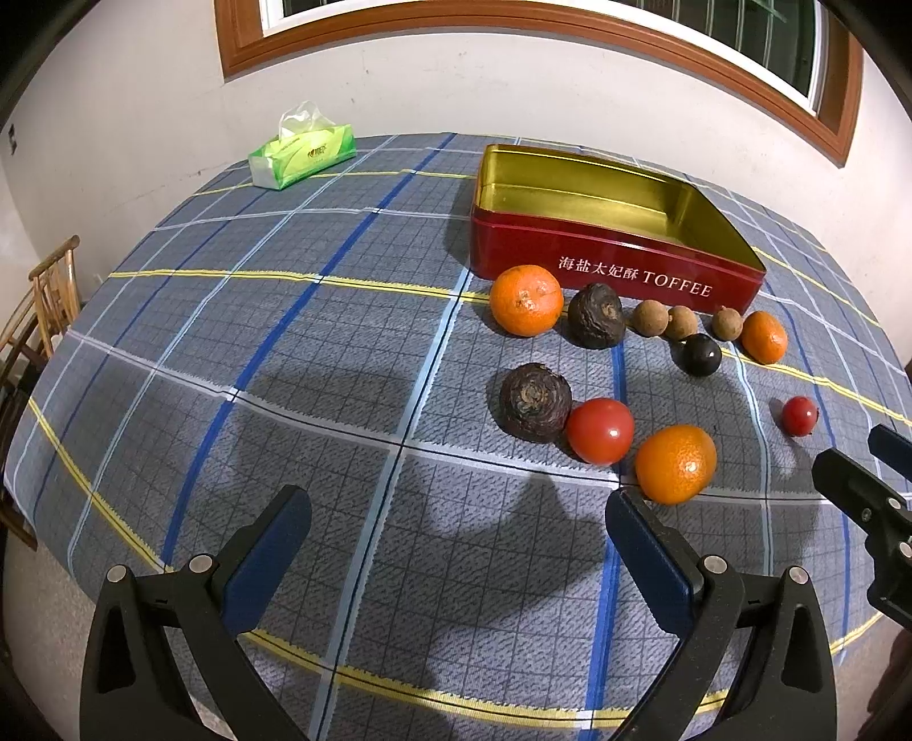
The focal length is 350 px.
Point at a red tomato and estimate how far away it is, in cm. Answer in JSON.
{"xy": [599, 430], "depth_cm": 13.8}
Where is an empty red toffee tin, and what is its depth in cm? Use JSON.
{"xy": [616, 267], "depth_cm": 20.5}
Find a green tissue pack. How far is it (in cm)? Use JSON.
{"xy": [301, 151], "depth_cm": 34.4}
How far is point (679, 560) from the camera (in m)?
0.06
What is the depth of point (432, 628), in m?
0.11
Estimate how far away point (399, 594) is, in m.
0.12
